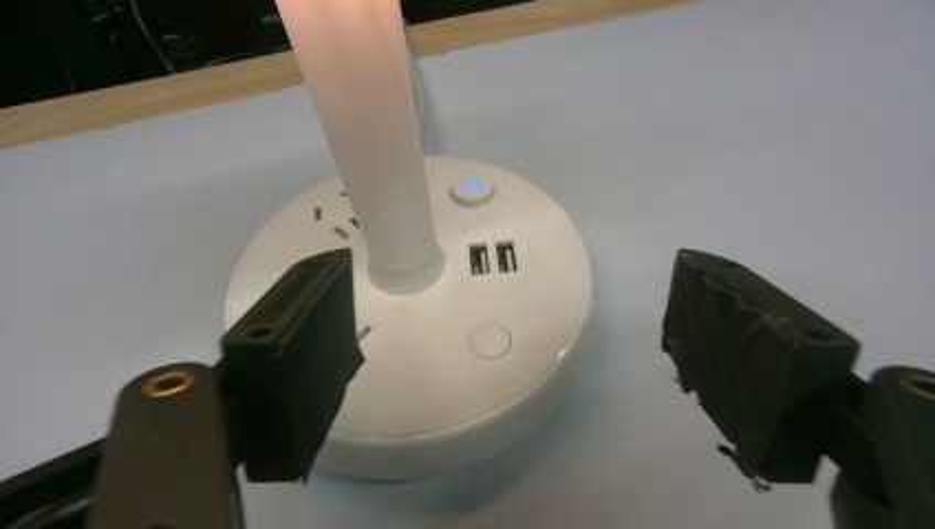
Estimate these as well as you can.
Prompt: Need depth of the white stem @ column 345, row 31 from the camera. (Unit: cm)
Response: 8.8cm

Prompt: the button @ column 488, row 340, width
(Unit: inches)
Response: 0.5in

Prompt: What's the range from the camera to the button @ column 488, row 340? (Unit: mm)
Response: 134mm

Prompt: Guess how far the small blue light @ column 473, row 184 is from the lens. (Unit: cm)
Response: 17.3cm

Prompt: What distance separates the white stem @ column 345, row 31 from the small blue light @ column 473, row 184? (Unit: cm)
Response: 9.0cm

